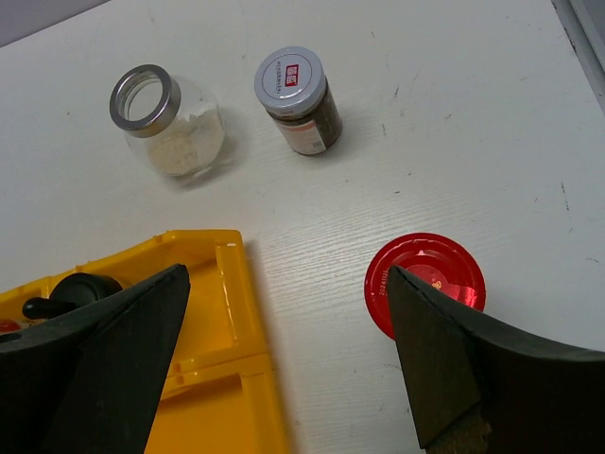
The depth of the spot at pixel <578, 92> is 33.8 centimeters.
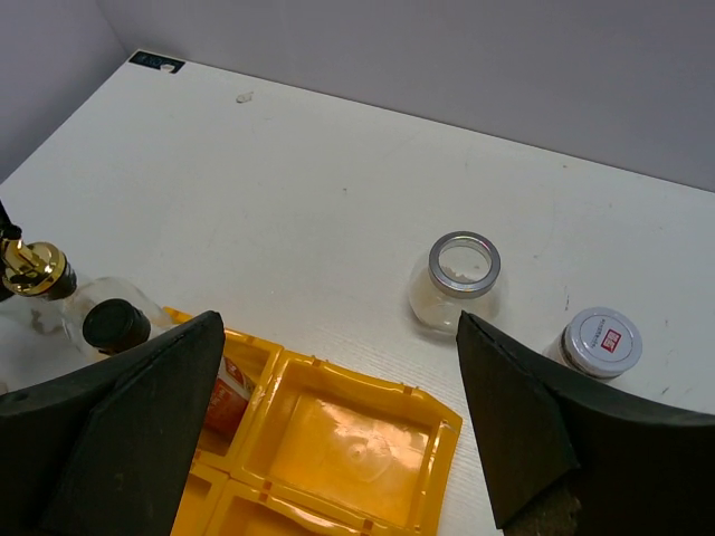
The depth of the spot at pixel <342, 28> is 59.8 centimeters.
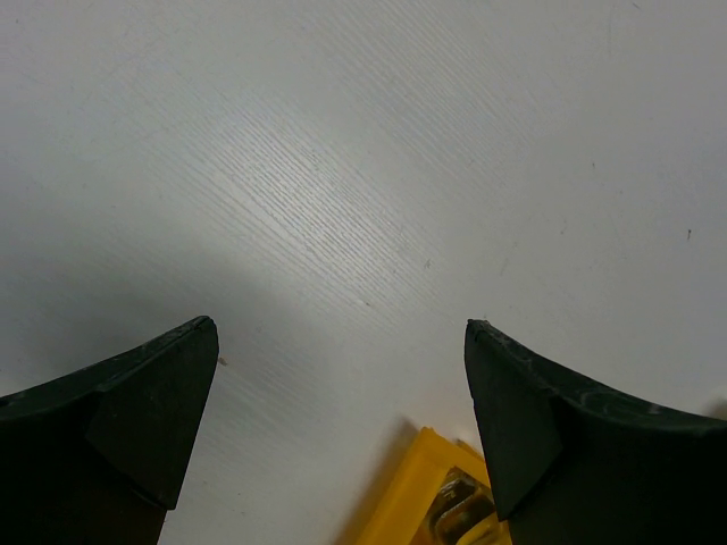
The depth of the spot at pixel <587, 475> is 7.0 centimeters.
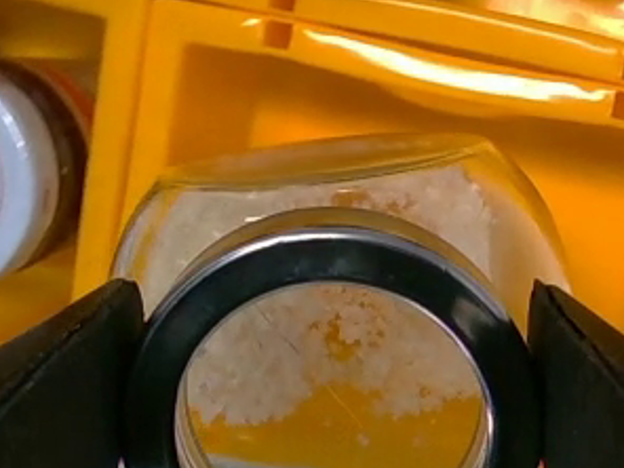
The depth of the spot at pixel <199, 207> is 17.4 centimeters.
